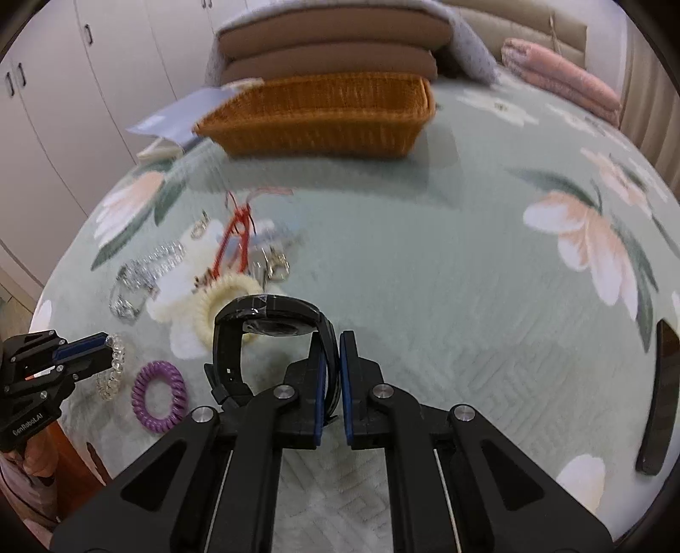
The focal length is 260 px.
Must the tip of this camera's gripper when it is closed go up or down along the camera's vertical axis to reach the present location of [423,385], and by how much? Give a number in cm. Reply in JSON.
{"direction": "down", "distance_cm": 2.7}

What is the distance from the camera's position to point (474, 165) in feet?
0.823

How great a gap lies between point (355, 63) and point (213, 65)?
444 millimetres

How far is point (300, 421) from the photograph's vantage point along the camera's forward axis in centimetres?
6.6

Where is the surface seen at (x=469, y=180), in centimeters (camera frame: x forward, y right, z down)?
(23.5, 14.4, -9.6)

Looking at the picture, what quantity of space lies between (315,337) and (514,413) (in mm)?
128

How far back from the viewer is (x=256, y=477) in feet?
0.145

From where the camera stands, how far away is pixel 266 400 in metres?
0.072

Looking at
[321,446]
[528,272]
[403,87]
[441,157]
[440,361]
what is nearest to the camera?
[321,446]

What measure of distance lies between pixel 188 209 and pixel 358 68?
56.6cm

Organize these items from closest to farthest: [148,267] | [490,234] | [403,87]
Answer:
1. [490,234]
2. [148,267]
3. [403,87]

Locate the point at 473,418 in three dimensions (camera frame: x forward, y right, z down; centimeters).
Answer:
(6.0, 4.2, 4.3)

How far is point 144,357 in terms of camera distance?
15.8cm

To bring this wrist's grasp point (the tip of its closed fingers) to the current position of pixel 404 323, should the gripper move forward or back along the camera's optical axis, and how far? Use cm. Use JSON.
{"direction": "forward", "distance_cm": 2.7}

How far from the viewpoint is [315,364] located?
0.092 m

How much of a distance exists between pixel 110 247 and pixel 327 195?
0.282 metres

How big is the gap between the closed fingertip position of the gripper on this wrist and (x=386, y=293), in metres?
0.059

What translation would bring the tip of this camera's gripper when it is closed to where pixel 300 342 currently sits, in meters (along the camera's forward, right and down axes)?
(0.028, -0.020, 0.007)

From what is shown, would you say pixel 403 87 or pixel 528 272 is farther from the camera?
pixel 403 87

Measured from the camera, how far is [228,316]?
111 millimetres

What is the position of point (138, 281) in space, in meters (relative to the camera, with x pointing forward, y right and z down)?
(0.204, -0.186, 0.009)

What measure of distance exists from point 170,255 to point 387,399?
23.2 centimetres

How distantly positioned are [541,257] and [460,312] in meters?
0.102

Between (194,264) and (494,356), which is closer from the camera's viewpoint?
(494,356)

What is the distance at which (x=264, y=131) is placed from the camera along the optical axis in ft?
0.820

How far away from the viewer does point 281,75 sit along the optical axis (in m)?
0.557

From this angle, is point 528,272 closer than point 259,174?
Yes
